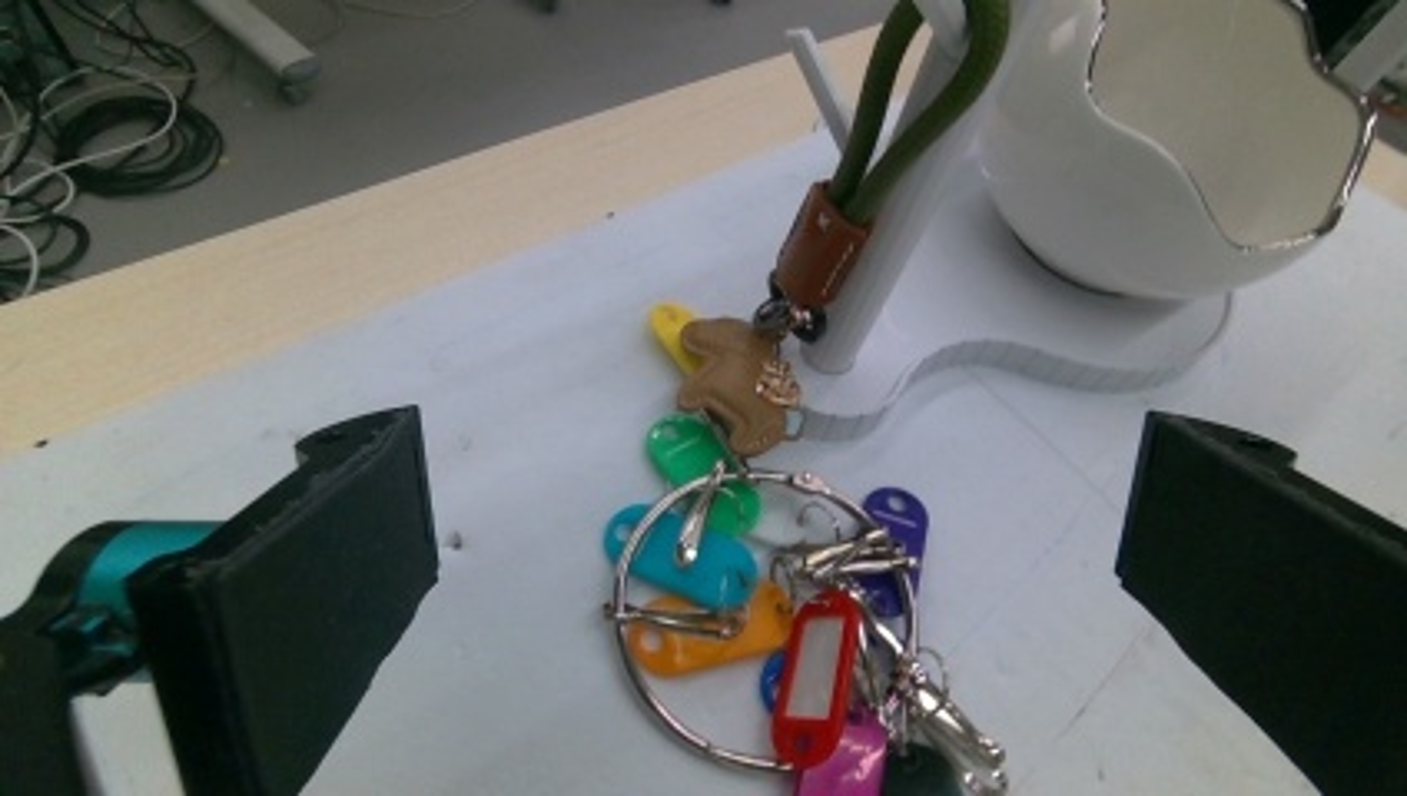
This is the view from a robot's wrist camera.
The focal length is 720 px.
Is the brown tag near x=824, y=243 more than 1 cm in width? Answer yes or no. yes
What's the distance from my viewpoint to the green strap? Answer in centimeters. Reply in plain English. From the look of it, the green strap is 18.6 cm from the camera.
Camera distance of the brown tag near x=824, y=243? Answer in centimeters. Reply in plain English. The depth at the brown tag near x=824, y=243 is 20.0 cm.
